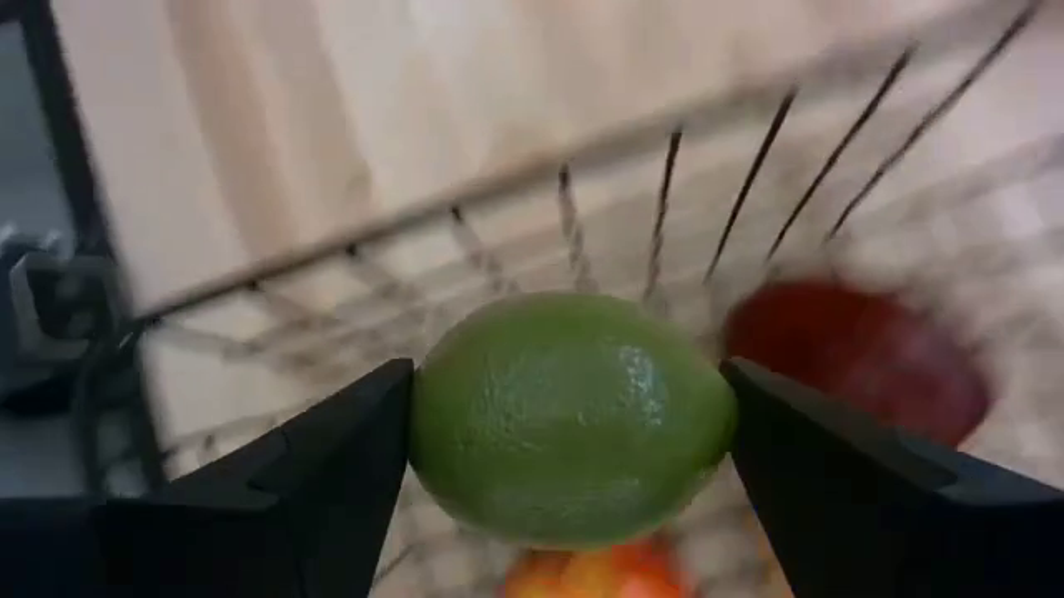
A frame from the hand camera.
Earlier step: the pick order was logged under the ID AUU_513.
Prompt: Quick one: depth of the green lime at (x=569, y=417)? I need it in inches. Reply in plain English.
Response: By my estimate, the green lime at (x=569, y=417) is 3.4 inches from the camera.

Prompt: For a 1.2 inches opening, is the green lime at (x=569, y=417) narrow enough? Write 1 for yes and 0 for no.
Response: 0

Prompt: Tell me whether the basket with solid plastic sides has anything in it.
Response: Its sides are wire, not solid plastic; yes, it does.

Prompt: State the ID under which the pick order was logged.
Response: The pick order was logged under AUU_513.

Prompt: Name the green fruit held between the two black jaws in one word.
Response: Lime

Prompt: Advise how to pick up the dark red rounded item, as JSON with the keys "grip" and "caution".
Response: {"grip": "close the jaws gently around its middle", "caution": "avoid squeezing hard, as it may bruise or slip"}

